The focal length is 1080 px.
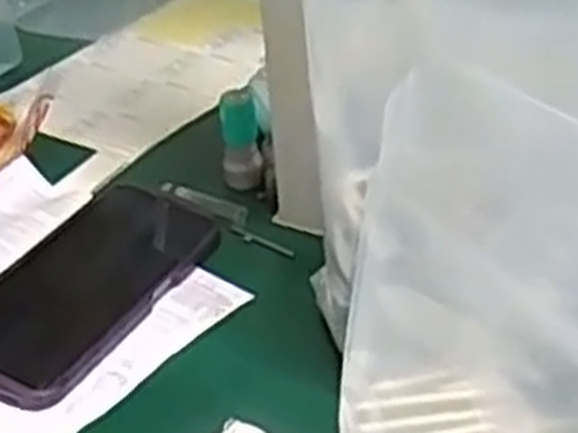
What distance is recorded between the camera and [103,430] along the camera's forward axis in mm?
509

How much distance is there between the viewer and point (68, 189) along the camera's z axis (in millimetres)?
678

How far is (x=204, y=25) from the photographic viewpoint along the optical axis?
88.7 cm

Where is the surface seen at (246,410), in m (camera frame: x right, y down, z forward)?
(-0.021, 0.097, 0.537)

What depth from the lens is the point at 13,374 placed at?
528 mm

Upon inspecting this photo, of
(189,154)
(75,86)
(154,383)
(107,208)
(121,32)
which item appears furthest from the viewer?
(121,32)

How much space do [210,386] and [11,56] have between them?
39.3cm

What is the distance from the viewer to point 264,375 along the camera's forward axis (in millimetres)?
554

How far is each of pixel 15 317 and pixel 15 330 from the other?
10 mm

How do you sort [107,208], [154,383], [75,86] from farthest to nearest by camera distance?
[75,86]
[107,208]
[154,383]

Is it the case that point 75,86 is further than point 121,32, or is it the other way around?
point 121,32

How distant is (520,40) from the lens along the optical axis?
0.51 meters

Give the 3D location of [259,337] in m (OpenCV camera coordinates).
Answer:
(-0.016, 0.065, 0.569)

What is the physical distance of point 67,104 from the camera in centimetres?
77.5

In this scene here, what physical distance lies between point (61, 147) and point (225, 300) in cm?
20.1

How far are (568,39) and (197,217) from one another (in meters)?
0.24

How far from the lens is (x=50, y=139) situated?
2.365 ft

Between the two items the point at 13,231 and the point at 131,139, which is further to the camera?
the point at 131,139

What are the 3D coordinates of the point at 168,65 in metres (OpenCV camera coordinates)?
(-0.094, -0.117, 0.838)

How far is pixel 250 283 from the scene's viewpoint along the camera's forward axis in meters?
0.60

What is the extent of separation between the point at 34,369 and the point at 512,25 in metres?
0.28

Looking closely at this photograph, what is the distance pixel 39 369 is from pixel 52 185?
0.18 m
